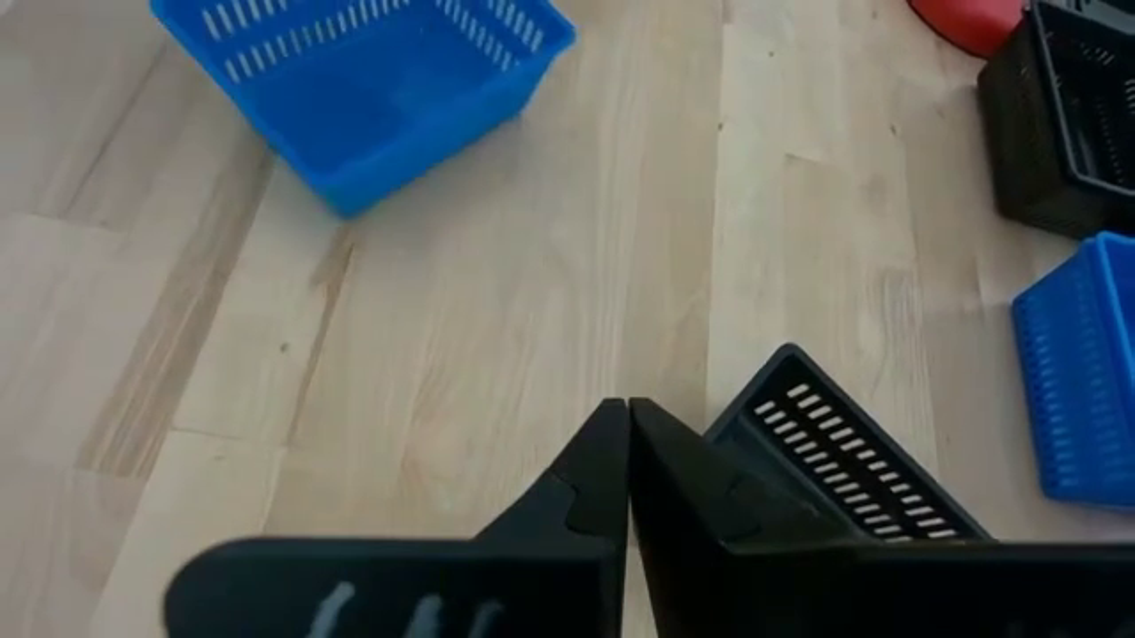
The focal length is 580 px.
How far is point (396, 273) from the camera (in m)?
0.278
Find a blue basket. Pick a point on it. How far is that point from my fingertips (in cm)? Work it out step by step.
Where the fingertips would meet: pixel (626, 422), depth ≈ 10.9 cm
Blue basket: pixel (1073, 312), depth ≈ 31.8 cm
Forward = object depth − fingertip depth = 31.8 − 10.9 = 20.9 cm
Right of the fingertips ≈ 27.0 cm
Down from the fingertips ≈ -2.5 cm
Total distance = √(forward² + right² + down²) = √(20.9² + 27.0² + (-2.5)²) = 34.2 cm
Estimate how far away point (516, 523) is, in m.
0.060
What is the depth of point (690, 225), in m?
0.329
